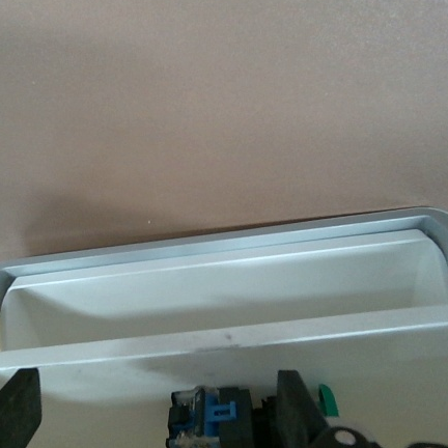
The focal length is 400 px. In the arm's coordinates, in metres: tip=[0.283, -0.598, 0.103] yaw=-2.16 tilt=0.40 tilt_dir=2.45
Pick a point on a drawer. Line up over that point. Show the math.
Drawer: at (224, 350)
Where the gripper would land: (163, 359)
Error right in the image ≈ 0.027 m
Error up in the image ≈ 0.005 m
Image right, in the arm's axes = (cos(yaw), sin(yaw)) = (cos(-2.16), sin(-2.16)) = (-0.556, -0.831)
Image up, in the arm's axes = (-sin(yaw), cos(yaw)) = (0.831, -0.556)
Move = error right * image right + error up * image up = 0.027 * (-0.556, -0.831) + 0.005 * (0.831, -0.556) = (-0.011, -0.025) m
New position = tip + move = (0.283, -0.598) + (-0.011, -0.025) = (0.272, -0.623) m
Length of the move = sqrt((-0.011)^2 + (-0.025)^2) = 0.027 m
Lined up to begin with (within 0.02 m)? 0.027 >= 0.02, so no
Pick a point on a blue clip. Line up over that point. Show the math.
Blue clip: at (215, 429)
Where the gripper would land: (163, 359)
Error right in the image ≈ 0.023 m
Error up in the image ≈ -0.031 m
Image right, in the arm's axes = (cos(yaw), sin(yaw)) = (cos(-2.16), sin(-2.16)) = (-0.556, -0.831)
Image up, in the arm's axes = (-sin(yaw), cos(yaw)) = (0.831, -0.556)
Move = error right * image right + error up * image up = 0.023 * (-0.556, -0.831) + (-0.031) * (0.831, -0.556) = (-0.039, -0.002) m
New position = tip + move = (0.283, -0.598) + (-0.039, -0.002) = (0.244, -0.600) m
Length of the move = sqrt((-0.039)^2 + (-0.002)^2) = 0.039 m
Lined up to begin with (within 0.02 m)? 0.039 >= 0.02, so no
